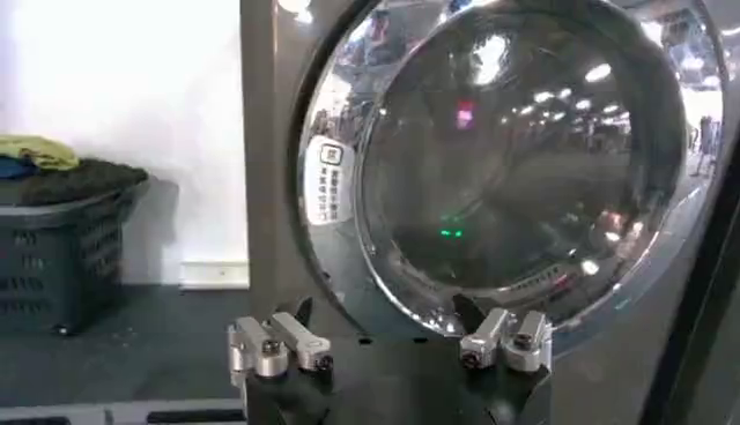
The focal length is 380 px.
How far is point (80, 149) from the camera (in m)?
1.082
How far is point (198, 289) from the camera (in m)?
1.228
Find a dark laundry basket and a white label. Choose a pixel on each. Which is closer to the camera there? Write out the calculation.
Dark laundry basket: pixel (65, 250), depth ~ 87.2 cm
White label: pixel (326, 179), depth ~ 41.5 cm
Compare the depths: 41.5 < 87.2
Answer: white label
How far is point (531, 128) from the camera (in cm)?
51.2
